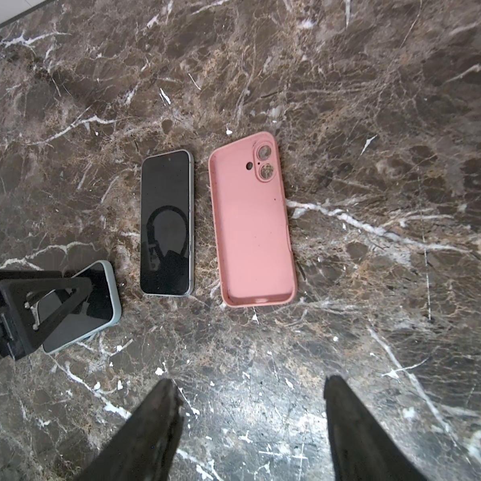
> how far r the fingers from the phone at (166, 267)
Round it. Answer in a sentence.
Distance is 22 cm.
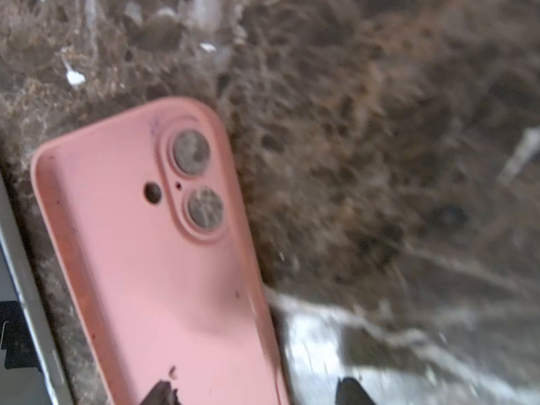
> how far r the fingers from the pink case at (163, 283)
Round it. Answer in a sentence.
Distance is 5 cm.
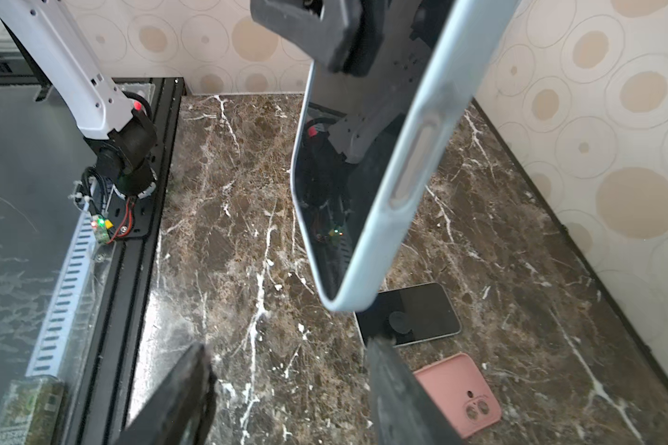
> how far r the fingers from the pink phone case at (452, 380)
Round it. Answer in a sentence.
Distance is 43 cm.
